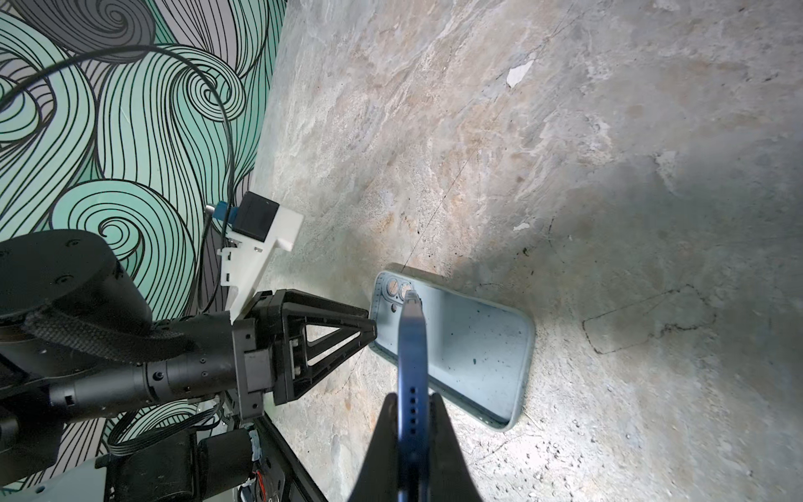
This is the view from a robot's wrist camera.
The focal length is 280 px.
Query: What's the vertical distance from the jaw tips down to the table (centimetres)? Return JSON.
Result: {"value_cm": 11.9}
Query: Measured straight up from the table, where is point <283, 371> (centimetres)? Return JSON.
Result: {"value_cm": 9.4}
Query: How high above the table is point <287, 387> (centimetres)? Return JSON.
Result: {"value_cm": 9.0}
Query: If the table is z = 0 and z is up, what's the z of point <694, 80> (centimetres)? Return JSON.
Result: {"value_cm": 0.0}
